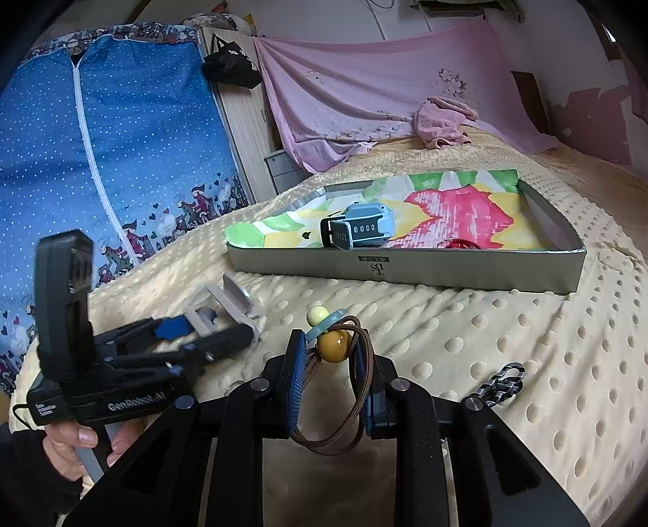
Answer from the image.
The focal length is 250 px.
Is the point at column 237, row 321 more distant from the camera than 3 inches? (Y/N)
Y
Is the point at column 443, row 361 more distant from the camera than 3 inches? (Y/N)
Y
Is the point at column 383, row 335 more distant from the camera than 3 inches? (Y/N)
Y
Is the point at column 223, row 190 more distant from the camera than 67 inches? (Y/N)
N
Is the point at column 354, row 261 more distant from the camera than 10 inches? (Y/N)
N
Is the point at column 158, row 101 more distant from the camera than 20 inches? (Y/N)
Y
